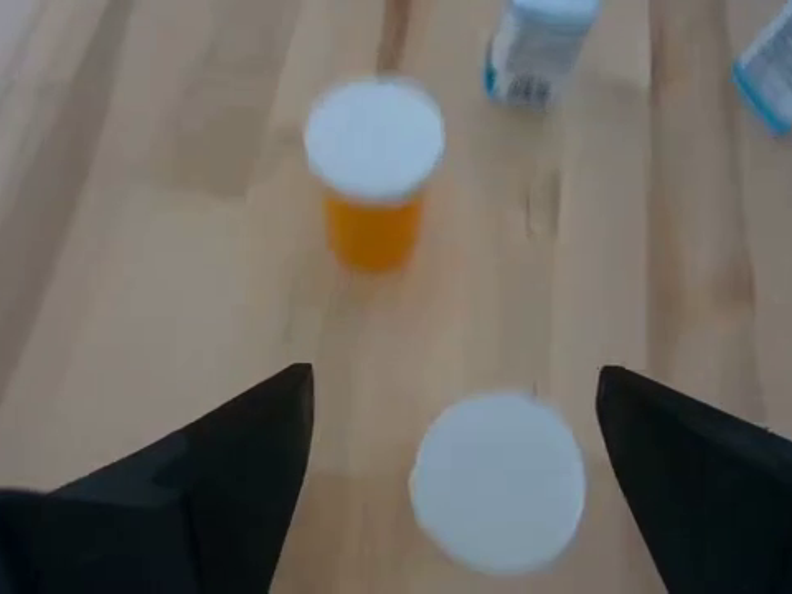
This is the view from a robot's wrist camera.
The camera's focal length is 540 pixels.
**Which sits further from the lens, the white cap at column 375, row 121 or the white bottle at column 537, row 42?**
The white bottle.

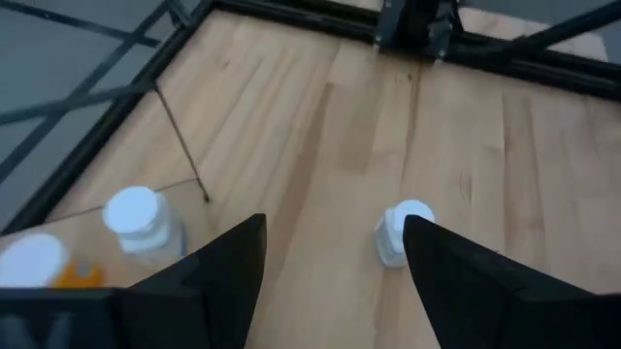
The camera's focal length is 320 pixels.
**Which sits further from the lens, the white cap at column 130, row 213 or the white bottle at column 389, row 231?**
The white bottle.

